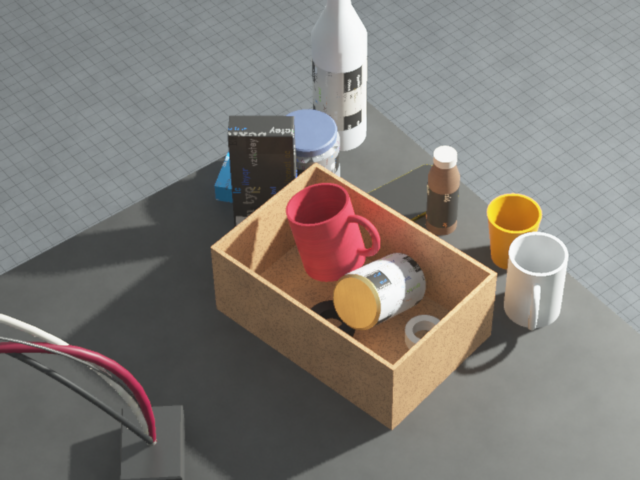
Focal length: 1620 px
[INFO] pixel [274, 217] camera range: 2.12 metres.
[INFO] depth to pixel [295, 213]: 2.08 metres.
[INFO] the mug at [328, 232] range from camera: 2.02 metres.
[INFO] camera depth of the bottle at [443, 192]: 2.16 metres.
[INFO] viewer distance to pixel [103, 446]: 1.99 metres.
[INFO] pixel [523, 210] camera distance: 2.16 metres.
